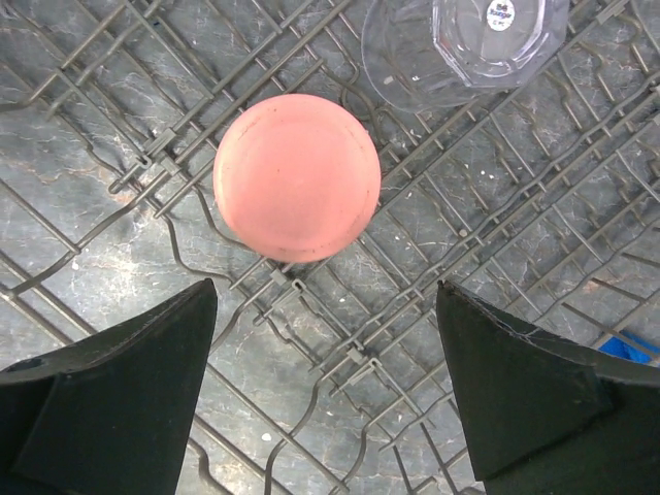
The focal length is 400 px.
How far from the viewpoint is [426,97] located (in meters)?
0.223

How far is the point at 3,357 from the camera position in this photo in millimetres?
290

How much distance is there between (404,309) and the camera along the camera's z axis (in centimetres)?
30.8

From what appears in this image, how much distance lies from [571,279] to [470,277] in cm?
8.6

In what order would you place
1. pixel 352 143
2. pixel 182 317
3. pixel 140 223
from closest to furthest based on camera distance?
pixel 182 317 < pixel 352 143 < pixel 140 223

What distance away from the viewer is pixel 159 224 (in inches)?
10.92

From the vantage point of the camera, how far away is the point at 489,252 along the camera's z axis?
0.304 meters

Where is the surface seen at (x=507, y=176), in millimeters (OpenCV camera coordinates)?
(130, -52, 292)

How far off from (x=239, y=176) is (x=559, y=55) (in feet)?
0.812

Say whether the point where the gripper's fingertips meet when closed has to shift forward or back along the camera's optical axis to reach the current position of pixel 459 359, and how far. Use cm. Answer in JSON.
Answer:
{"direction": "back", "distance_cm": 2.4}

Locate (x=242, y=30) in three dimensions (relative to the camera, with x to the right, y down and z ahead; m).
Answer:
(-0.055, -0.138, 0.252)

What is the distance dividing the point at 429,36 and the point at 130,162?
7.90 inches

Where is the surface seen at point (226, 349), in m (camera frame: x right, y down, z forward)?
(-0.079, 0.076, 0.305)

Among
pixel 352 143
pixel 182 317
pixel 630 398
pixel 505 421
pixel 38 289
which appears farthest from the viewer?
pixel 38 289

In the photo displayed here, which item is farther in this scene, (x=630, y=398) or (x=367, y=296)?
(x=367, y=296)

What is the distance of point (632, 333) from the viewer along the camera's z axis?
33.7 cm

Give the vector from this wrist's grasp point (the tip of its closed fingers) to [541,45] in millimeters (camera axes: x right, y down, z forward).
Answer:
(98, -109, 32)

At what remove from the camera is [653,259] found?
1.053 feet

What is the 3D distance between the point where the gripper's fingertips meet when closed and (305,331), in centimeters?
16.6

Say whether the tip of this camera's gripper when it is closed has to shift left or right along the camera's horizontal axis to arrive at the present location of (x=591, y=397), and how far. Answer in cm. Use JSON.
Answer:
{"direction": "right", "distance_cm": 4.3}

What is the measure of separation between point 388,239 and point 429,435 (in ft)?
0.586

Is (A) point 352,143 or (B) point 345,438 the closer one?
(A) point 352,143

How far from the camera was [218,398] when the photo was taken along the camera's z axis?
31.5 centimetres

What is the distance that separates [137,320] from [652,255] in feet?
1.238

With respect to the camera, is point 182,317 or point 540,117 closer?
point 182,317

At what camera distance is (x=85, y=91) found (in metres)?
0.252

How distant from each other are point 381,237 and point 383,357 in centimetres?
9.6
